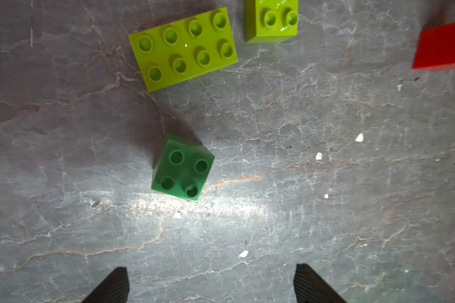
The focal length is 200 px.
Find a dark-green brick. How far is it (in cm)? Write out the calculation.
Pixel: (183, 169)
Opposite edges: (158, 159), (206, 178)
Size in the image = sqrt((206 - 158)^2 + (178 - 159)^2) = 52 px
Actual size: about 3.2 cm
Distance from the camera = focal length * actual size / size in the image = 200 * 3.2 / 52 = 12.3 cm
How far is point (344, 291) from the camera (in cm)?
25.6
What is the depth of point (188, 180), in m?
0.127
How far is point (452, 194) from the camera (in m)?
0.262
